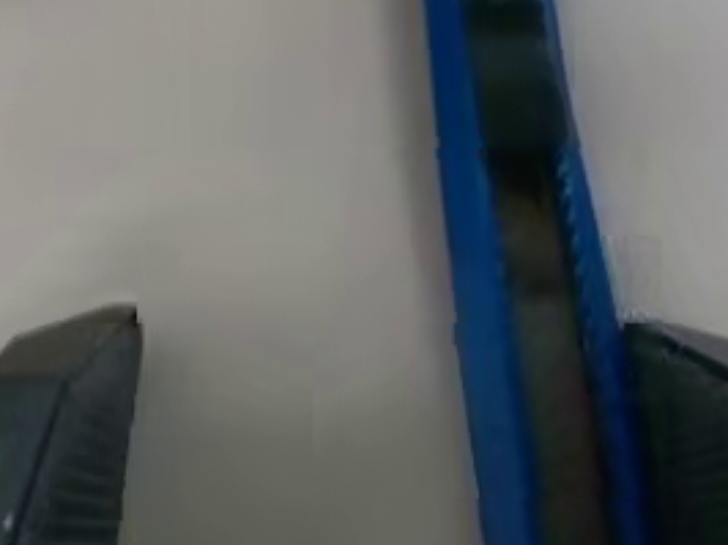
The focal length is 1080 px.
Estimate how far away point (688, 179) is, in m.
0.113
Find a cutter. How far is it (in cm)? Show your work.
Pixel: (515, 310)
Endpoints: (465, 410), (629, 380)
Size in the image = √((629 - 465)² + (410 - 380)²) = 167 px
Real size ≈ 1.5 cm
Distance from the camera = focal length · real size / size in the image = 1080 · 1.5 / 167 = 9.7 cm
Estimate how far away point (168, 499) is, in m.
0.097
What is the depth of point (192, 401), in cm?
10.1
